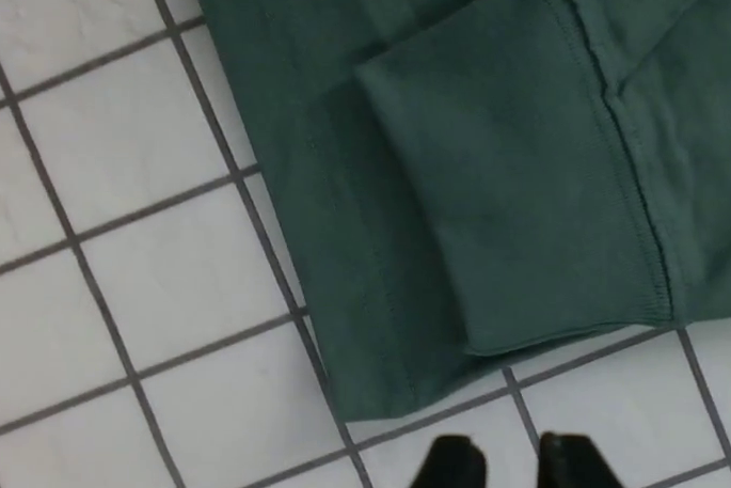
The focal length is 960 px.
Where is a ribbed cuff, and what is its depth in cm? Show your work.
Position in the image: (485, 89)
Opposite edges: (454, 14), (583, 332)
Apparent size = sqrt((583 - 454)**2 + (332 - 14)**2) = 343 px
Physical size ~ 9.3 cm
Distance from the camera = focal length * physical size / apparent size = 960 * 9.3 / 343 = 26.0 cm
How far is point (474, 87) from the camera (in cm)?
25.8
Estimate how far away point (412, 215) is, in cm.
26.4
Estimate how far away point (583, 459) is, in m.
0.106
